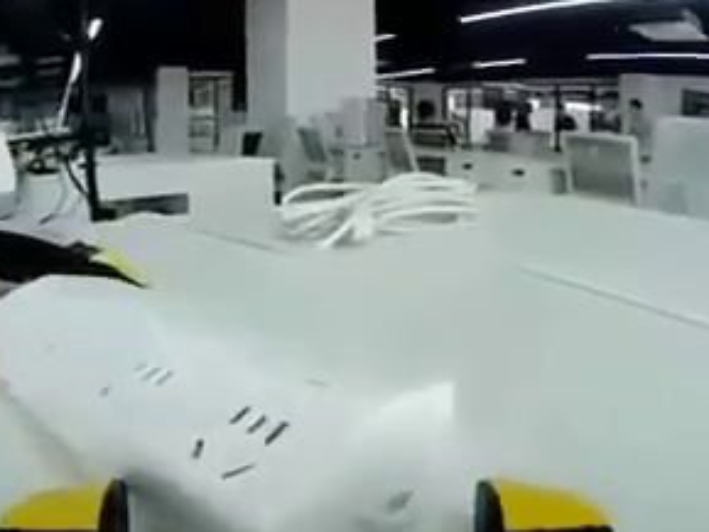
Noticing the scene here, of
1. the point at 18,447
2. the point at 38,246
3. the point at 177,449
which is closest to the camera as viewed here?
the point at 177,449

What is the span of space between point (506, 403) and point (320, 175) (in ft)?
14.29

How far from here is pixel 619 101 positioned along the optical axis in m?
4.30

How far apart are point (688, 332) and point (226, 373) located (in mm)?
268

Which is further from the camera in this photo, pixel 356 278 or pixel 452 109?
pixel 452 109

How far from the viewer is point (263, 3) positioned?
15.020 ft

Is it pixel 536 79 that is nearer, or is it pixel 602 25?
pixel 602 25

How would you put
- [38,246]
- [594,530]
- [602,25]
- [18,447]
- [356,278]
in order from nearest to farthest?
[594,530] → [18,447] → [38,246] → [356,278] → [602,25]

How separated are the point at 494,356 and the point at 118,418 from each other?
17.4 centimetres

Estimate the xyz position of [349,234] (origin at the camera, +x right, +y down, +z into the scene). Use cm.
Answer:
(-0.4, -3.0, 48.6)

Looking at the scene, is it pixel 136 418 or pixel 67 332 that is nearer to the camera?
pixel 136 418

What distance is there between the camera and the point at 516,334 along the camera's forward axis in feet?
0.89

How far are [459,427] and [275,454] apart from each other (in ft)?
0.29

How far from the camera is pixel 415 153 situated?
3.68 meters

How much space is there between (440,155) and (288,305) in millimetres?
3231

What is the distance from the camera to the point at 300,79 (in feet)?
14.73

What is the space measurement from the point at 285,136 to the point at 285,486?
467.6cm

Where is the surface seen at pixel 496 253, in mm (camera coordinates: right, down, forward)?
(130, -11, 461)

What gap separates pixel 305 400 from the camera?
0.449ft

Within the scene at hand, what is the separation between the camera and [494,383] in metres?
0.22

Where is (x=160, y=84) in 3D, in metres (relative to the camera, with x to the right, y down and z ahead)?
(-2.243, -2.153, 5.521)

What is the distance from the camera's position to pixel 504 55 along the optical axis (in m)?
4.87

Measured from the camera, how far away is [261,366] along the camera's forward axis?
0.16 meters
